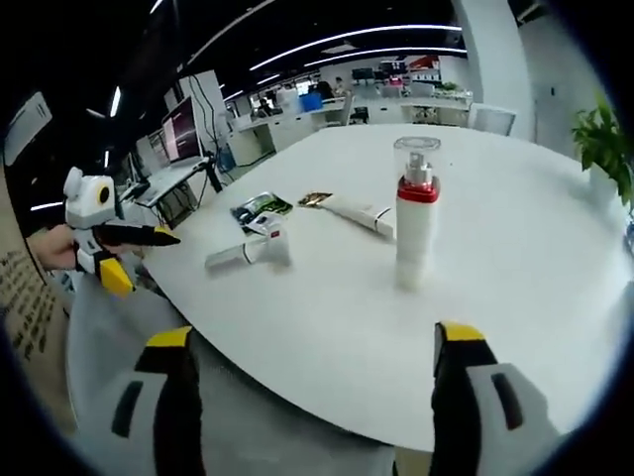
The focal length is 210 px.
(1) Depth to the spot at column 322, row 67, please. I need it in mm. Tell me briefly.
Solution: It's 4337 mm away.
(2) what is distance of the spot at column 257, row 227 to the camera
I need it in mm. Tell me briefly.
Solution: The spot at column 257, row 227 sits about 412 mm away.
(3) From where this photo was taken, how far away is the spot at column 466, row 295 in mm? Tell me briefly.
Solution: The depth is 195 mm.
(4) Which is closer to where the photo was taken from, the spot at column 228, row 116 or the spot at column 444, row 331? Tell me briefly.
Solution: The spot at column 444, row 331 is nearer.
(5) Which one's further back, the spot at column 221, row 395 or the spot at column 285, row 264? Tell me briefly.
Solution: The spot at column 285, row 264, I'd say.
